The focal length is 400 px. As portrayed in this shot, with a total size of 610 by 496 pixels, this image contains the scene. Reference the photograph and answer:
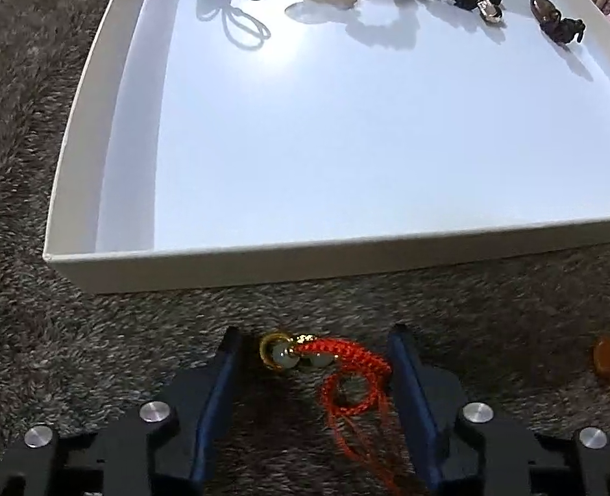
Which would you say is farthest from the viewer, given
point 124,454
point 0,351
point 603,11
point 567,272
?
point 603,11

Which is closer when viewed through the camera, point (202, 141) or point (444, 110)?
point (202, 141)

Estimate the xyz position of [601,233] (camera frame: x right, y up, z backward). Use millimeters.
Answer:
(126, 6, -137)

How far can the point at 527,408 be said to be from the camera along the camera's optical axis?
0.12m

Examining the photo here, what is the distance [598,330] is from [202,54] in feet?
0.74

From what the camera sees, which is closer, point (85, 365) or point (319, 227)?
point (85, 365)

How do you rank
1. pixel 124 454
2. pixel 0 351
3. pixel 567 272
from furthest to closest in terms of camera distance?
pixel 567 272
pixel 0 351
pixel 124 454

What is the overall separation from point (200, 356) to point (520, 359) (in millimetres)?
115

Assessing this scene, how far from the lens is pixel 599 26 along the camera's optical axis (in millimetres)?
212

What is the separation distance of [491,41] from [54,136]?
0.25 metres

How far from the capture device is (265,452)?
113mm

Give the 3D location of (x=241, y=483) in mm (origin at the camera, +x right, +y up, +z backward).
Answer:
(-20, -73, -108)

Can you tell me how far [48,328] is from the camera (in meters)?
0.12

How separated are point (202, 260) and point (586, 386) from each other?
155 millimetres

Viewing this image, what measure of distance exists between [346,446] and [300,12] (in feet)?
0.69

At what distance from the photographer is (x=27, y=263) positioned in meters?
0.13

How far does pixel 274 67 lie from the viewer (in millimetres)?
176

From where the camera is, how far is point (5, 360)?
0.11 m

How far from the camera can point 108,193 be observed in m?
0.14

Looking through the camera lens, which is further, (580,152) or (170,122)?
(580,152)

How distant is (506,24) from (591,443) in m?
0.27

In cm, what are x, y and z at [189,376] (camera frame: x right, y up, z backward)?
(-2.9, -3.2, -9.5)

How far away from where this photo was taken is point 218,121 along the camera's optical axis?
0.16 metres
